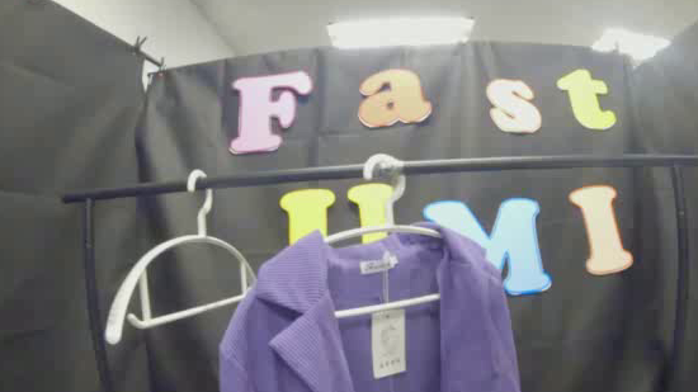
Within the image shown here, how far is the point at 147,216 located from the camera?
1250 millimetres

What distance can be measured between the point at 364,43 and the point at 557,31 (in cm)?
217.5

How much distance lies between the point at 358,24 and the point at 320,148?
2345mm

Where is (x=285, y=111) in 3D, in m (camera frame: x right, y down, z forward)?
(-0.220, -0.335, 1.384)

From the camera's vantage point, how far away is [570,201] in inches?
43.51

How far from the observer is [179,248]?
118.9 centimetres

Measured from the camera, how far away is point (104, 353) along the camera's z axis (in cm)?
55.1

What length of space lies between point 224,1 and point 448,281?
333.3cm

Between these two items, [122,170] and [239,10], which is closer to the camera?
[122,170]

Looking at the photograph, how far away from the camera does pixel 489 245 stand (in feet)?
3.709

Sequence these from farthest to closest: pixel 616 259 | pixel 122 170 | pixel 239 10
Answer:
pixel 239 10 → pixel 122 170 → pixel 616 259

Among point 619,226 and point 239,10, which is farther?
point 239,10

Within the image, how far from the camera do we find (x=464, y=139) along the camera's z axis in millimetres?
1262

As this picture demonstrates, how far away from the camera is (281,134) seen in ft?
4.493

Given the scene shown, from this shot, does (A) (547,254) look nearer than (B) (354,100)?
Yes

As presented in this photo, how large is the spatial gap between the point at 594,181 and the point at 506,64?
21.76 inches

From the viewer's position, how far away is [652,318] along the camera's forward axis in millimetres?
930

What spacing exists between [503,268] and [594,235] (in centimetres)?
31.6

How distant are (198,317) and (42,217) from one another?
57.7 cm

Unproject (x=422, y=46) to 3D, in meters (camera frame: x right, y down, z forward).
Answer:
(0.281, -0.672, 1.478)

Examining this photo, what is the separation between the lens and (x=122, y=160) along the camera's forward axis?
127.3 cm

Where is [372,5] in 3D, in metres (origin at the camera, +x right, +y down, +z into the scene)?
(0.179, -1.762, 2.959)

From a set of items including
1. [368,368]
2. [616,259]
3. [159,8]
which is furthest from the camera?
[159,8]
